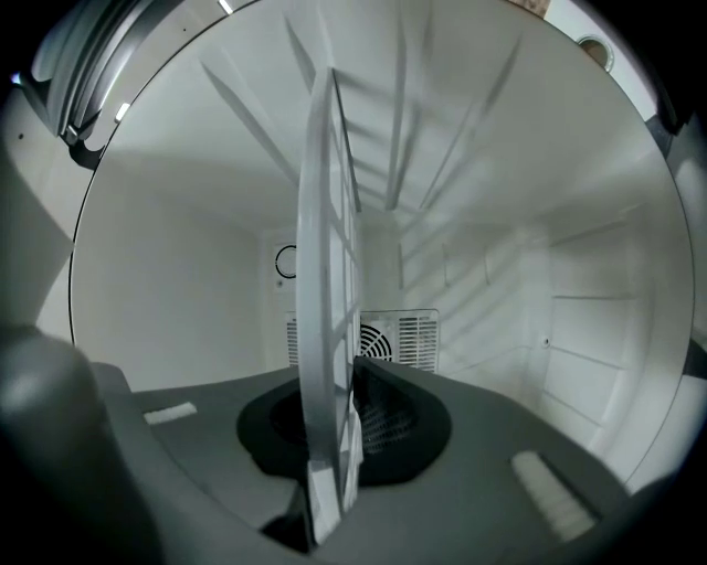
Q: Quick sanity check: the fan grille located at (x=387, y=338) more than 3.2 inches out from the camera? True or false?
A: True
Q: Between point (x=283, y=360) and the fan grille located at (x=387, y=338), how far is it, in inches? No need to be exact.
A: Approx. 6 inches
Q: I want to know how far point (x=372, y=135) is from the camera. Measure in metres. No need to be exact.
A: Approx. 0.08 metres
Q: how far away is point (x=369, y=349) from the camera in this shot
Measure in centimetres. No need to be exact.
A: Approx. 19 centimetres
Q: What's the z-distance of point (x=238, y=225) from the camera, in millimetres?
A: Approx. 175 millimetres
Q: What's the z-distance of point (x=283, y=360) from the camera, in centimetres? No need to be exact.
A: Approx. 21 centimetres
